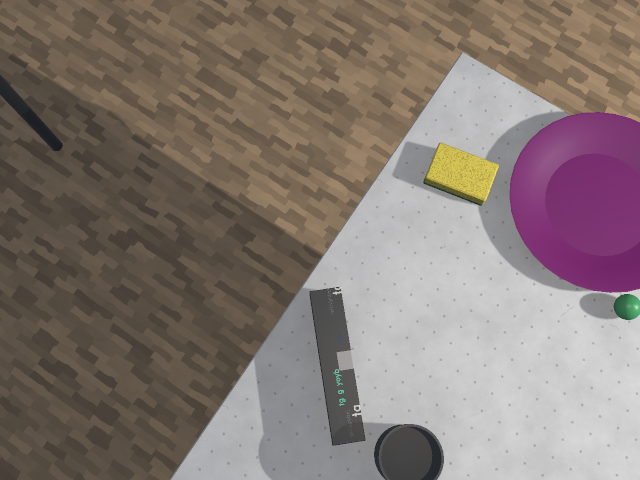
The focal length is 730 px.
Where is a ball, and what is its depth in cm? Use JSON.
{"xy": [627, 307], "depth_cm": 97.4}
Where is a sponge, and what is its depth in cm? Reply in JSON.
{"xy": [461, 174], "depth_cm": 102.8}
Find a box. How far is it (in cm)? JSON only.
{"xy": [336, 366], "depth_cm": 94.1}
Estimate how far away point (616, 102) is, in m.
1.806
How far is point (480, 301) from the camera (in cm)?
101.0
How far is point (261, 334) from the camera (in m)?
1.663
